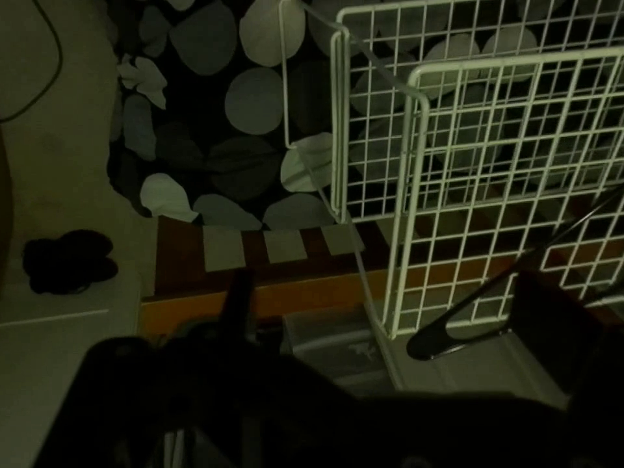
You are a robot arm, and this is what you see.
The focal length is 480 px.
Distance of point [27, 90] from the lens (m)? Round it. 1.28 meters
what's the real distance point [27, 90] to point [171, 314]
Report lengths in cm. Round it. 98 centimeters
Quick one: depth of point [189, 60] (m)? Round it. 0.62 meters
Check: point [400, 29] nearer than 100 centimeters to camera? yes
